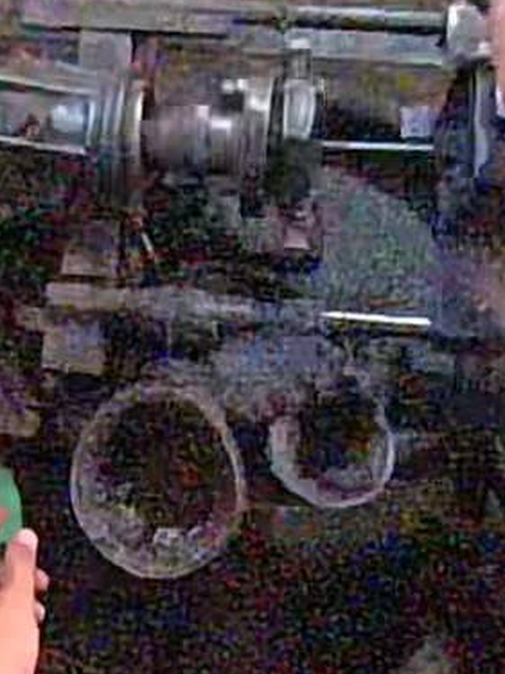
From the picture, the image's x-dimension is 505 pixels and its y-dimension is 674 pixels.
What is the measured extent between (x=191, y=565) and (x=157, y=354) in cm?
14.1

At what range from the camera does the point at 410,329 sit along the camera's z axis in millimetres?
673

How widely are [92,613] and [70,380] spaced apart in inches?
6.17

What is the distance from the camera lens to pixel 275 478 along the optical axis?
693mm

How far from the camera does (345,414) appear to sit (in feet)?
2.25

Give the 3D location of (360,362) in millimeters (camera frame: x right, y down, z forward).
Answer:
(68, 17, 683)

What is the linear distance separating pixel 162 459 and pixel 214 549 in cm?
6.8

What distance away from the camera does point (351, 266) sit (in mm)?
677

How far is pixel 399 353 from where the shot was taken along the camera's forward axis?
675 millimetres

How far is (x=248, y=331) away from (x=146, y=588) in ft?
0.60

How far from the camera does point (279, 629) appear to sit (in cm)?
68.0

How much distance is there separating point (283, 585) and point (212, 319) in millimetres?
178

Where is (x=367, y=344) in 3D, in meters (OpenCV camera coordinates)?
(0.072, 0.005, 0.681)

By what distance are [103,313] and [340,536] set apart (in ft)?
0.69

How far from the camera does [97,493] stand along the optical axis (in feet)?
2.31

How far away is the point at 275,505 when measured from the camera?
69.3 cm

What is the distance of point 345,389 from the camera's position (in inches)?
27.02

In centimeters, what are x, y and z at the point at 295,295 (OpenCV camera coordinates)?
(2.7, -2.6, 68.6)
